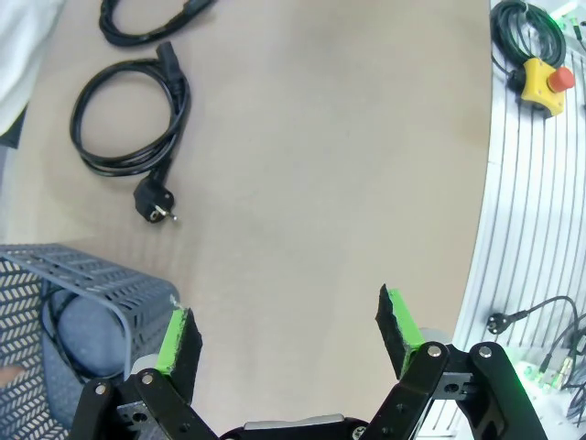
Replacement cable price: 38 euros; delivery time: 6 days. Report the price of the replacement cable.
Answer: 38 euros
camera to the point at (255, 252) longer than camera to the yellow emergency-stop box at pixel (539, 75)?
Answer: No.
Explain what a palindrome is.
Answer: A palindrome is a word or phrase that reads the same forwards and backwards.
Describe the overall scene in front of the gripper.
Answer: A two-fingered black gripper with green pads reaches over a beige work surface. Coiled black cables lie on the left, above a grey-blue plastic basket. On the right, a ribbed pale surface holds more cables and a yellow box with a red button.
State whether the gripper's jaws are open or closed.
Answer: Open
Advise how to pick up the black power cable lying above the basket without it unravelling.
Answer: Grip the coiled strands together and lift slowly.
